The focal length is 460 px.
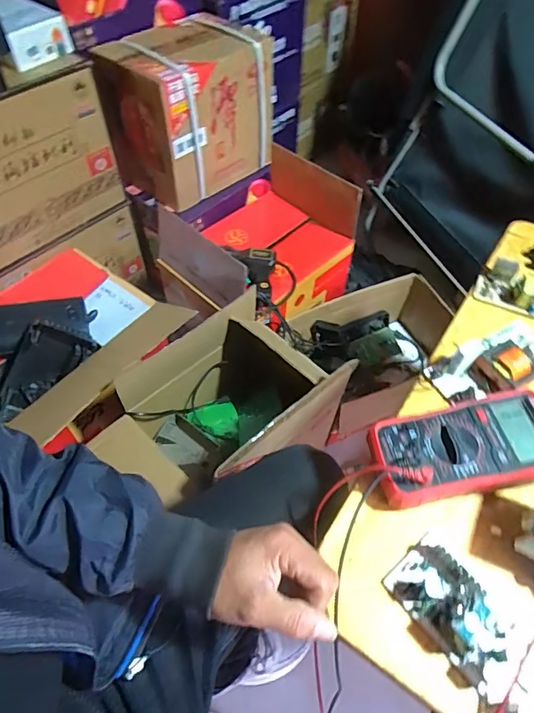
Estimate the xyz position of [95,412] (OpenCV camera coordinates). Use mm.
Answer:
(-371, 122, 998)

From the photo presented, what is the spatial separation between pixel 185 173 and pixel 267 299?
33.4cm

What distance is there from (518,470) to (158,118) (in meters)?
0.895

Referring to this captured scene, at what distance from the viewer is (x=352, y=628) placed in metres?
0.403

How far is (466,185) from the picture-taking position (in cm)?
108.9

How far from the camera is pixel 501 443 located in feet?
1.489

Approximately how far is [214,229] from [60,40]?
45.4 centimetres

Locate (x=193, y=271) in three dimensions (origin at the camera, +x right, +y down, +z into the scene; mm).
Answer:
(-154, -177, 965)

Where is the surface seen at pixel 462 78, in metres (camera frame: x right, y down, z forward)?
(0.450, -0.640, 1.063)

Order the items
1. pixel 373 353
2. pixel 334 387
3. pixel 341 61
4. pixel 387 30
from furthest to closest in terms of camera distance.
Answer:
pixel 341 61, pixel 387 30, pixel 373 353, pixel 334 387

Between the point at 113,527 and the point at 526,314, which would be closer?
the point at 113,527

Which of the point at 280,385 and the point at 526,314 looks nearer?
the point at 526,314

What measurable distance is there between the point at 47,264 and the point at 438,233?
97.4 cm

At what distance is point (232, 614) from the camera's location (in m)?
0.348

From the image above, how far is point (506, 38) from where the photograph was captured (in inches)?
39.38

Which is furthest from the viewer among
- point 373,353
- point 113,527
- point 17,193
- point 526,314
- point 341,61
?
point 341,61

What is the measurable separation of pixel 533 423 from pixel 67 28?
0.996 meters

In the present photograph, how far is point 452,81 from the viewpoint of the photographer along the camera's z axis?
1085 millimetres

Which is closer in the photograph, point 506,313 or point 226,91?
point 506,313

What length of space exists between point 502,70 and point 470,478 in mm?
1004

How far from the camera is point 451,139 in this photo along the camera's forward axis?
106.8 centimetres

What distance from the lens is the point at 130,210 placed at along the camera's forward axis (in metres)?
1.144

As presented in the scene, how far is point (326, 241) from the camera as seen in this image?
110.3 centimetres
